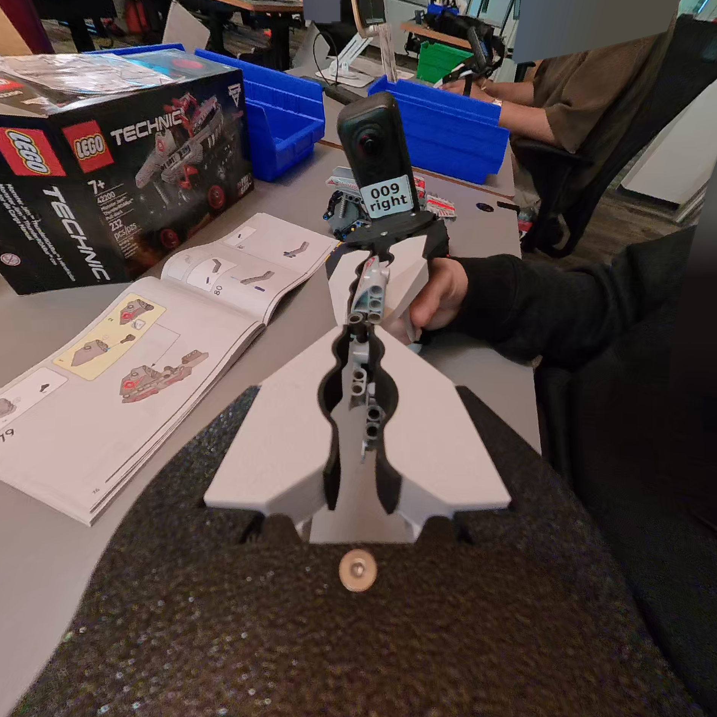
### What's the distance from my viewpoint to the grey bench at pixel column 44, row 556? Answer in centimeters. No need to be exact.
It's about 18 cm away.

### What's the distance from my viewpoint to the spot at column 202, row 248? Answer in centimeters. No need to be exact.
It's about 35 cm away.

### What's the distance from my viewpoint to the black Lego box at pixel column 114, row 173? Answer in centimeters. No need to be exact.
It's about 27 cm away.

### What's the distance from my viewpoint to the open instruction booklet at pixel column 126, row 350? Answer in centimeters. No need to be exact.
It's about 26 cm away.

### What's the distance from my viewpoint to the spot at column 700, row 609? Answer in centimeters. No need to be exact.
It's about 17 cm away.

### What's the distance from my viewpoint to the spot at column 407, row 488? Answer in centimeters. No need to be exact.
It's about 7 cm away.

